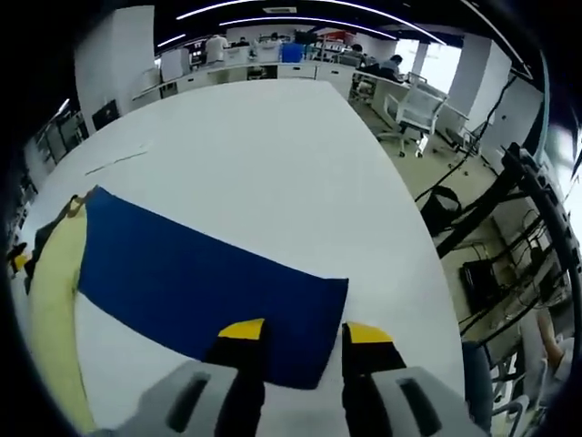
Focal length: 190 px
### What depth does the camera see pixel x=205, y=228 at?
About 17.4cm.

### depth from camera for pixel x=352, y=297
Depth: 14.4cm.

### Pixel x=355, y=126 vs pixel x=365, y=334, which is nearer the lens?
Pixel x=365, y=334 is nearer.

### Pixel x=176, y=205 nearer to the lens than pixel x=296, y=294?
No

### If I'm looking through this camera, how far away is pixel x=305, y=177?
Depth: 22.6cm.

